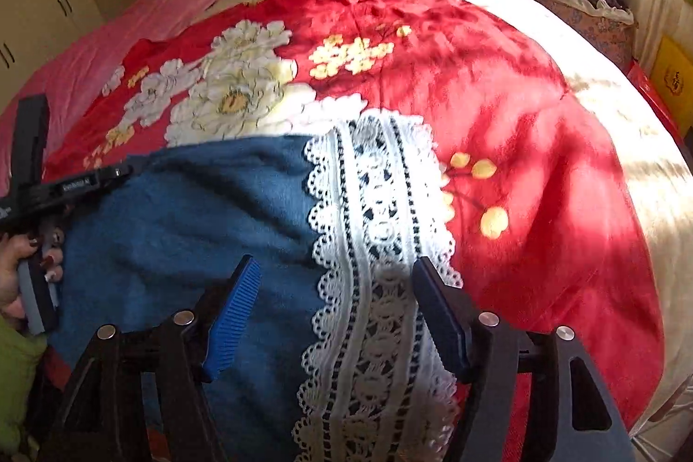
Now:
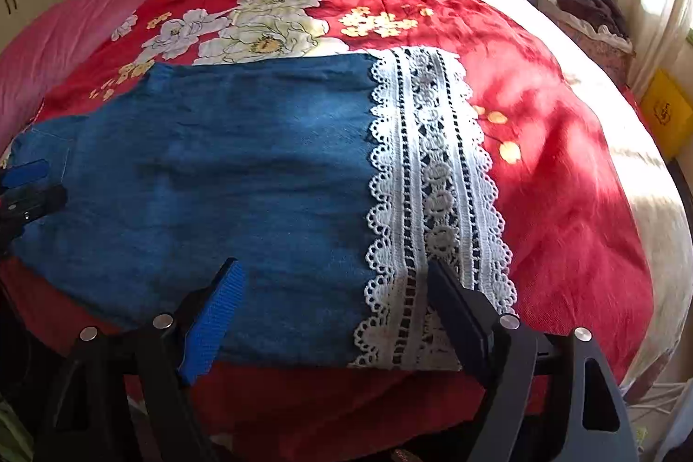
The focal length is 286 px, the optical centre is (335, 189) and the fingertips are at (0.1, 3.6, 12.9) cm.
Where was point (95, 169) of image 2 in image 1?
[86, 259]
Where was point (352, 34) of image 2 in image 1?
[321, 75]
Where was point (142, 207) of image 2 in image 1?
[120, 303]
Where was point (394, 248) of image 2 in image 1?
[330, 354]
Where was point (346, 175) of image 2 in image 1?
[292, 274]
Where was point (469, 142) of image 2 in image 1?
[427, 224]
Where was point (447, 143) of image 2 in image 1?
[399, 230]
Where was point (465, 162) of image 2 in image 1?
[420, 253]
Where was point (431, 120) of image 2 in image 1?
[380, 201]
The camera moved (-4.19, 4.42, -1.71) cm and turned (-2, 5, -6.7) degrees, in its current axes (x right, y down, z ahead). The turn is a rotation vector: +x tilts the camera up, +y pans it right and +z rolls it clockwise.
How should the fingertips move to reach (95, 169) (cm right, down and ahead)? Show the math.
Same point in image 1: (86, 259)
Lens distortion: too large to triangulate
Depth ≈ 18.8 cm
Right of the camera ≈ -21.5 cm
Down from the camera ≈ -1.8 cm
From the fingertips = (right, down, depth) − fingertips = (-21.5, -1.8, 18.8) − (0.1, 3.6, 12.9) = (-21.6, -5.4, 5.9) cm
Between the fingers? no
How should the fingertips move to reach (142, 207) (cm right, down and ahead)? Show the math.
Same point in image 1: (120, 303)
Lens distortion: too large to triangulate
Depth ≈ 16.1 cm
Right of the camera ≈ -13.1 cm
Down from the camera ≈ 1.2 cm
From the fingertips = (right, down, depth) − fingertips = (-13.1, 1.2, 16.1) − (0.1, 3.6, 12.9) = (-13.2, -2.4, 3.2) cm
Between the fingers? no
